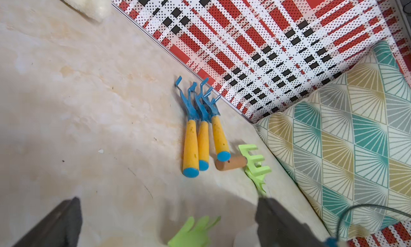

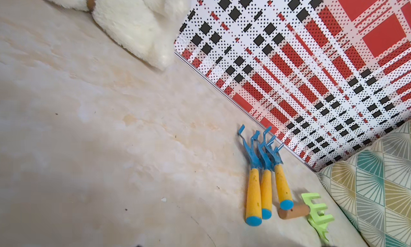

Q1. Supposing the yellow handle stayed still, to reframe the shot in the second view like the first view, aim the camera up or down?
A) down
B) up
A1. A

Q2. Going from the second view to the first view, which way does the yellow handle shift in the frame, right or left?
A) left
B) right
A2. A

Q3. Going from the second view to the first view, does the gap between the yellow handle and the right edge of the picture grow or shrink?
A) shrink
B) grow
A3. B

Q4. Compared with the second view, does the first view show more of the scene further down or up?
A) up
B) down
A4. B

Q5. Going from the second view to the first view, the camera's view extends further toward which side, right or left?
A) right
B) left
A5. A

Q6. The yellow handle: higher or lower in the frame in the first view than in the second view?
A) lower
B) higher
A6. B

